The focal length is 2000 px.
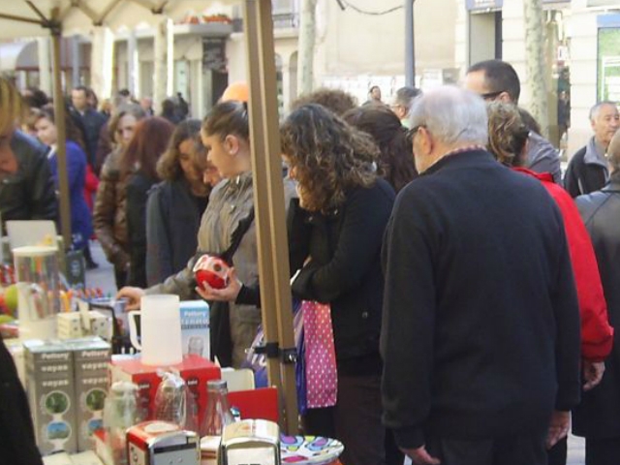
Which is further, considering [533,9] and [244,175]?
[533,9]

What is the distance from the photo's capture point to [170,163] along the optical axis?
1017 cm

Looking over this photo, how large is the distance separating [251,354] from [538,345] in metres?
1.78

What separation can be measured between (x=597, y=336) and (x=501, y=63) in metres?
2.61

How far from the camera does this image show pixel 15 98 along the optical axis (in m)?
6.33

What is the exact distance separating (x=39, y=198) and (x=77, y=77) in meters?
57.6

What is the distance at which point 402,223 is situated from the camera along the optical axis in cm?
549

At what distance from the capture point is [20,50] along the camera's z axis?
2444 inches

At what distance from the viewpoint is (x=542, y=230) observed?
570 centimetres

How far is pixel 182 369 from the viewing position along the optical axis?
5473 mm

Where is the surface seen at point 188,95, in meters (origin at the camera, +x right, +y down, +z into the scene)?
(-4.08, -4.60, 67.21)

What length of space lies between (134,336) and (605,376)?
1.84 metres

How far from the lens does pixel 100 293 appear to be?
8480mm

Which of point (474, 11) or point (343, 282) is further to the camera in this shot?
point (474, 11)

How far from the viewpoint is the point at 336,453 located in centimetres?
554

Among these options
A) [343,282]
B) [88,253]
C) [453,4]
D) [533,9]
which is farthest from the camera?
[453,4]

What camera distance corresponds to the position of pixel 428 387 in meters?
5.44

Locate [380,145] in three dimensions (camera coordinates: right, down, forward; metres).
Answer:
(0.29, -0.36, 8.34)

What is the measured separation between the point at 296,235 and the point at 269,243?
37.7 inches

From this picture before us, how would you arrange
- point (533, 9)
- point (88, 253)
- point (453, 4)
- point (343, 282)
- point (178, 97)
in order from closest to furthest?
point (343, 282), point (88, 253), point (533, 9), point (178, 97), point (453, 4)

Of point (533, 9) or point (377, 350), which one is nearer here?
point (377, 350)

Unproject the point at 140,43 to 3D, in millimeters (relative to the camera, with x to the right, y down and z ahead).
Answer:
(-5999, -6721, 71144)

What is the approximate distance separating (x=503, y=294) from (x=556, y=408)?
639 mm
